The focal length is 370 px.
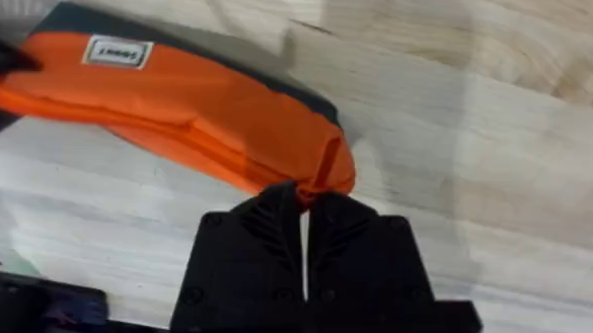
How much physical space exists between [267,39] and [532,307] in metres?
0.437

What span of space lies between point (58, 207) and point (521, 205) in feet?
1.458

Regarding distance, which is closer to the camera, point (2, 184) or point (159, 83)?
point (159, 83)

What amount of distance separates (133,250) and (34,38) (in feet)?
0.811

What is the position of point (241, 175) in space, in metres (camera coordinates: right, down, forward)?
(-0.031, 0.005, 0.213)

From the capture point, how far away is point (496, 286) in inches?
16.40

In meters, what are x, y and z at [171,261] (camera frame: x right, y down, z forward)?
(-0.140, 0.107, 0.419)

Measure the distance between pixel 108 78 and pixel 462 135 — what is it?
9.97 inches

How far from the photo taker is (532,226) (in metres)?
0.352

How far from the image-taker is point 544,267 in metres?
0.390

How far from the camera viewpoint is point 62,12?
0.243 m

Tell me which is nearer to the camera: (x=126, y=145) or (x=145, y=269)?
(x=126, y=145)

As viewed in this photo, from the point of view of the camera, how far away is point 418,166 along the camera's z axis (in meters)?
0.314

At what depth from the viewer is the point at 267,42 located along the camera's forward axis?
0.255 metres

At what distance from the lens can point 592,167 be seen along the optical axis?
304mm

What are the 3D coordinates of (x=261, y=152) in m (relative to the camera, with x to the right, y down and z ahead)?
(-0.020, -0.008, 0.209)

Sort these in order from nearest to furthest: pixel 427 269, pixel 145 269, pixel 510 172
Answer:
pixel 510 172
pixel 427 269
pixel 145 269

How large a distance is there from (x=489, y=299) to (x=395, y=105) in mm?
295

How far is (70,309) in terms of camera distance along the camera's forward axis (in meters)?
0.473

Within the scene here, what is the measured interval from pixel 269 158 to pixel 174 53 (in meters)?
0.090

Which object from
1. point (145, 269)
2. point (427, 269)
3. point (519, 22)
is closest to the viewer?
point (519, 22)

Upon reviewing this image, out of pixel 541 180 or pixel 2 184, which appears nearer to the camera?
pixel 541 180

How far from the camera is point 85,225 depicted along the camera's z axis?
38.6cm
